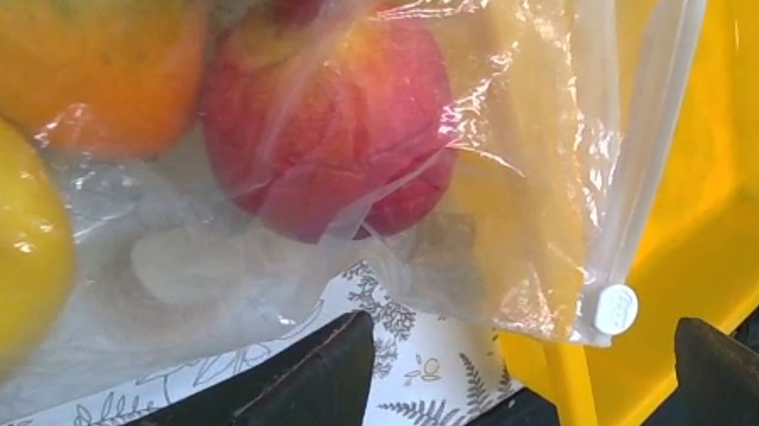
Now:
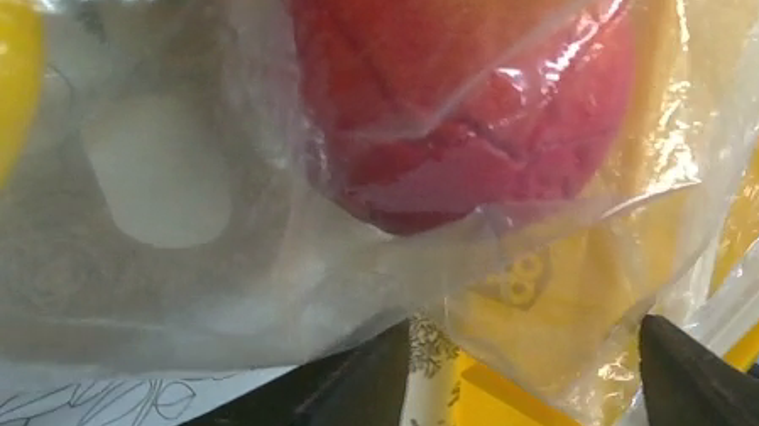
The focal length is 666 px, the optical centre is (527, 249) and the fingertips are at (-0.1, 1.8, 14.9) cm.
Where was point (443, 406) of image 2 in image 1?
[488, 340]
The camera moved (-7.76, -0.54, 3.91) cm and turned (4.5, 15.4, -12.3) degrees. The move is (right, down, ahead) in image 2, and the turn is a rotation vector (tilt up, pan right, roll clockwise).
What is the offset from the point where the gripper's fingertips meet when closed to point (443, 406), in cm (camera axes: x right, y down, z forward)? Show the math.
In image 1: (488, 340)
Lens distortion: small
With the camera's turn undone = (488, 340) rotated by (-4.5, -15.4, 12.3) degrees = (274, 369)
Shift in x = 274 − 443 = -169 px
Pixels from centre = 274 − 527 = -253 px
Depth = (focal length × move right − pixels from centre × move ahead) ÷ shift = (666 × (-7.76) − (-253) × 3.91) ÷ (-169) = (-5168.16 − (-989.23)) ÷ (-169) = -4178.93 ÷ (-169) = 24.7 cm
Right of the camera = (x − centre x) × depth ÷ focal length = (443 − 527) × 24.7 ÷ 666 = -3.1 cm
Down from the camera = (y − centre y) × depth ÷ focal length = (406 − 249) × 24.7 ÷ 666 = 5.8 cm
Offset = (right, down, depth) − fingertips = (-3.1, 5.8, 24.7) − (-0.1, 1.8, 14.9) = (-3.0, 4.0, 9.8) cm
If I closed now, would that point be between the fingertips? no
